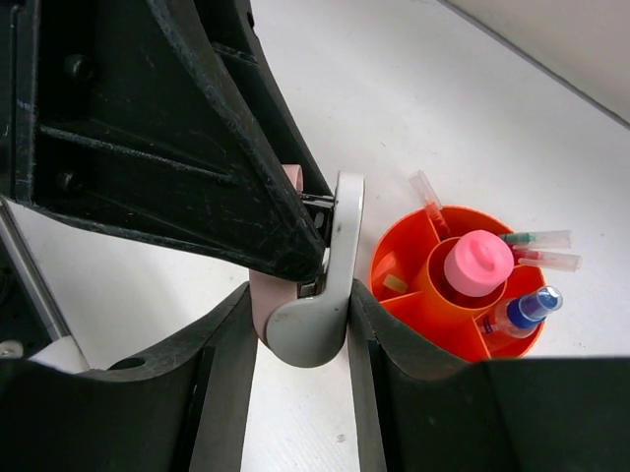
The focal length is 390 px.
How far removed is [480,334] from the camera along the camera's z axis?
1.051ft

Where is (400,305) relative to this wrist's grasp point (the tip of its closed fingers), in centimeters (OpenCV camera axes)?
(7.6, 3.7, 18.0)

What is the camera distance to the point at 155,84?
95 mm

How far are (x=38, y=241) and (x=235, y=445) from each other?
47.1 cm

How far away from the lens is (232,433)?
9.3cm

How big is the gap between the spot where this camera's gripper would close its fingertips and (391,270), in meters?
0.25

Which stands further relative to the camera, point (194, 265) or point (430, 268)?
point (194, 265)

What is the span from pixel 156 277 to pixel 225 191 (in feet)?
1.19

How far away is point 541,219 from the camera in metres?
0.45

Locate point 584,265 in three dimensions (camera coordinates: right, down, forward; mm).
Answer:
(296, 29, 426)

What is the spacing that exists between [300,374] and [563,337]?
270mm

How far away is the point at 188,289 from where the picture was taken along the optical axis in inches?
16.65

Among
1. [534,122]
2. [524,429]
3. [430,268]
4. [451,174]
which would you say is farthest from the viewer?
[534,122]

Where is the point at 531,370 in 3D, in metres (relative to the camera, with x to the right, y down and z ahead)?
(0.018, 0.011, 0.033)

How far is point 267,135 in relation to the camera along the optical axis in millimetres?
130

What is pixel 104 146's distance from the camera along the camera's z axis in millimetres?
99

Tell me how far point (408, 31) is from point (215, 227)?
605 millimetres

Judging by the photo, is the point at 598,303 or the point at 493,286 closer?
the point at 493,286

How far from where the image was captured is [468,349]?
12.55 inches

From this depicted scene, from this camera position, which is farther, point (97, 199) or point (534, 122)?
point (534, 122)

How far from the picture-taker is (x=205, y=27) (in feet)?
0.40

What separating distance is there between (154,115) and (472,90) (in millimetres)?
542

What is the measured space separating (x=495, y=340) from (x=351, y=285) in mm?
228

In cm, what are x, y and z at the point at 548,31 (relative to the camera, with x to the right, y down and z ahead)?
(33.0, -29.5, 54.8)

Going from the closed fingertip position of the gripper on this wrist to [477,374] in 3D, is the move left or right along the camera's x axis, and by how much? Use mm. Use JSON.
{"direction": "right", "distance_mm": 19}

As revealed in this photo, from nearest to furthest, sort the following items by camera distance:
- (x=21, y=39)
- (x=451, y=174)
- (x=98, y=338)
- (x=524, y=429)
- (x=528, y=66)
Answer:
(x=524, y=429), (x=21, y=39), (x=98, y=338), (x=451, y=174), (x=528, y=66)

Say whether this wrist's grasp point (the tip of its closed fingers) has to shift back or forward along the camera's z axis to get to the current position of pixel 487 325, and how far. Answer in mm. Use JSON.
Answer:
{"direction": "forward", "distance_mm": 158}
